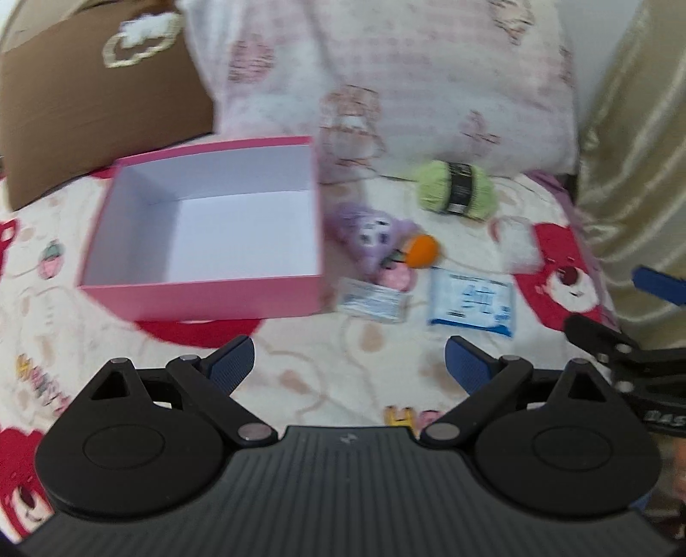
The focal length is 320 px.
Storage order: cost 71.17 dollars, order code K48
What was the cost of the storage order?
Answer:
The storage order cost 71.17 dollars.
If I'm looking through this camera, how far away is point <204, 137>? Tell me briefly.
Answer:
In camera coordinates, point <204, 137> has a depth of 0.526 m.
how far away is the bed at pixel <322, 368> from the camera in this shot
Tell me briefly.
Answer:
The bed at pixel <322, 368> has a depth from the camera of 0.354 m.
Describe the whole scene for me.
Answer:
A black gripper with blue pads reaches over a bed with a patterned cover. An empty pink and white box sits on the left, with a plush toy, a green bundle, an orange object and some flat packets to its right. A brown cushion and a pale patterned pillow are at the back.
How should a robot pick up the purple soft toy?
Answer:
Close the fingers gently around its body and lift it without pulling on any part that sticks out.
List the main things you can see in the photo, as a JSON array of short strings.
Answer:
["open box", "brown cushion", "patterned pillow", "purple plush toy", "small orange object", "green bundle with a black band", "flat packets", "patterned bedspread", "shiny curtain", "black gripper"]
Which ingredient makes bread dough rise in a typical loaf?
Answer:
Yeast
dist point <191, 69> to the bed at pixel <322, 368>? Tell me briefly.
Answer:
The actual distance between point <191, 69> and the bed at pixel <322, 368> is close to 0.505 m.
